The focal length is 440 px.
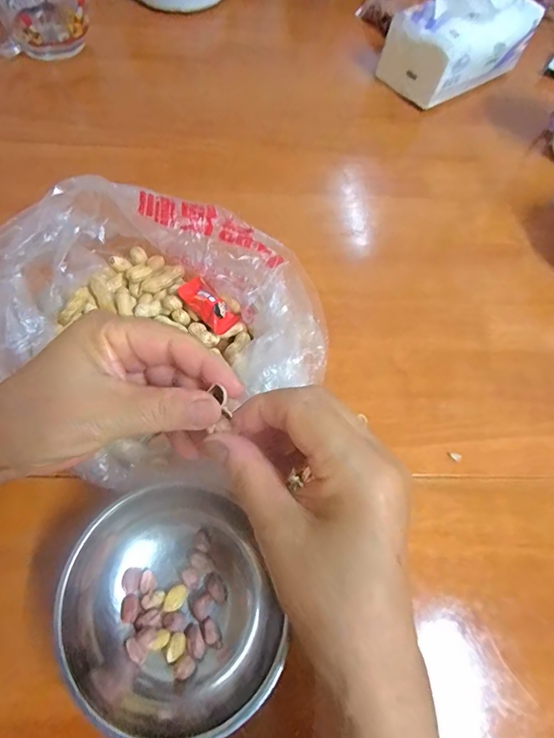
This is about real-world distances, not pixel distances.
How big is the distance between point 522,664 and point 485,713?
0.04m

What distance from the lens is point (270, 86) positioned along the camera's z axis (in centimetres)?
56.3

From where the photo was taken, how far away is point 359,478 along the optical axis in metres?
0.18

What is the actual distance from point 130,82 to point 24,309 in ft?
1.22

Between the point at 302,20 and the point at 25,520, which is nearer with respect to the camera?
the point at 25,520

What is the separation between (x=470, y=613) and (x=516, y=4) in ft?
2.06

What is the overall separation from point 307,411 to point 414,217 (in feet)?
1.12

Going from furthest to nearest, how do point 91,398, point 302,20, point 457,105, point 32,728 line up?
point 302,20
point 457,105
point 32,728
point 91,398

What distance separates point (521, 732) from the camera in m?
0.27

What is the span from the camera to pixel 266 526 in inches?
7.68

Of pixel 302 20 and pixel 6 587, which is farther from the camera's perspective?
pixel 302 20

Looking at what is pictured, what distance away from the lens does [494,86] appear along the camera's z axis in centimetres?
60.3

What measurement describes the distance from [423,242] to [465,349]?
0.396ft

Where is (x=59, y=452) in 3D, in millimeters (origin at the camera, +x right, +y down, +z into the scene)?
(-106, 40, 206)

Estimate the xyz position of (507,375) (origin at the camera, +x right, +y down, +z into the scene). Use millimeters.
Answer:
(184, 4, 385)

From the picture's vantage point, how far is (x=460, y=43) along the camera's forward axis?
0.50m

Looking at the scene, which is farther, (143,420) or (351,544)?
(143,420)

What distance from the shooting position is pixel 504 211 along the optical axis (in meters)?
0.48

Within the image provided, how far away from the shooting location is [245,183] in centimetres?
45.9

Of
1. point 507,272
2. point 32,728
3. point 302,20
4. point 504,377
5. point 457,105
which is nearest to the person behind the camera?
point 32,728

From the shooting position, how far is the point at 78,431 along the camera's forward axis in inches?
8.05

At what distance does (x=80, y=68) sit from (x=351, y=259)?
0.42 metres

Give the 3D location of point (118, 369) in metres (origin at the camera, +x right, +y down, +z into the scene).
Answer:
(-0.082, 0.000, 0.219)
